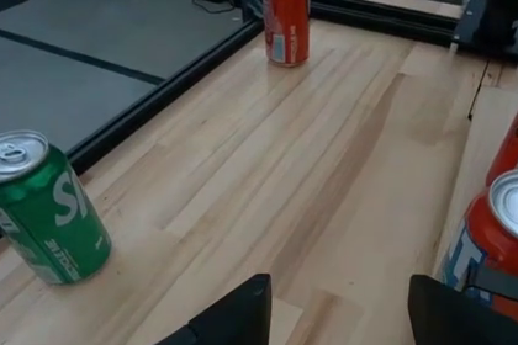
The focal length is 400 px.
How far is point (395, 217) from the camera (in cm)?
40.7
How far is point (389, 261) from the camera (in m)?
0.370
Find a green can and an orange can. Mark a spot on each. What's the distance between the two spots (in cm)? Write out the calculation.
Green can: at (24, 189), depth ≈ 26.7 cm
Orange can: at (286, 19), depth ≈ 54.4 cm
Difference across the image ≈ 30.5 cm
Depth difference = 54.4 - 26.7 = 27.7 cm
Straight-line distance = sqrt(difference across the image^2 + depth difference^2) = sqrt(30.5^2 + 27.7^2) = 41.2 cm
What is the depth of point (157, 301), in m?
0.338
